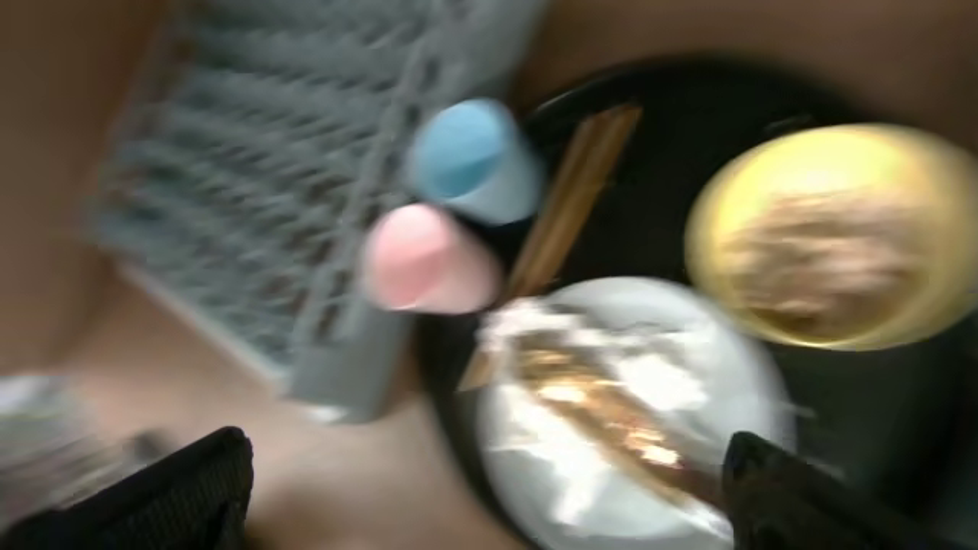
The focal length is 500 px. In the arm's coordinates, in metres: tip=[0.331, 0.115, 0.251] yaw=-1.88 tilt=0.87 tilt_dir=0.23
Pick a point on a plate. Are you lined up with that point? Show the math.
Plate: pixel (734, 381)
Spot straight below the gripper: (702, 432)
Error right in the picture ≈ 0.022 m
Error up in the picture ≈ 0.030 m
Picture right, in the arm's axes = (cos(yaw), sin(yaw)) = (cos(-1.88), sin(-1.88)) = (-0.304, -0.953)
Picture up, in the arm's axes = (-sin(yaw), cos(yaw)) = (0.953, -0.304)
Move = error right · picture right + error up · picture up = 0.022 · (-0.304, -0.953) + 0.030 · (0.953, -0.304) = (0.022, -0.030) m
Target = tip + move = (0.331, 0.115) + (0.022, -0.030) = (0.353, 0.085) m
Distance to move = √(0.022² + (-0.030)²) = 0.037 m
Lined up (within 0.02 m)? 0.037 ≥ 0.02, so no
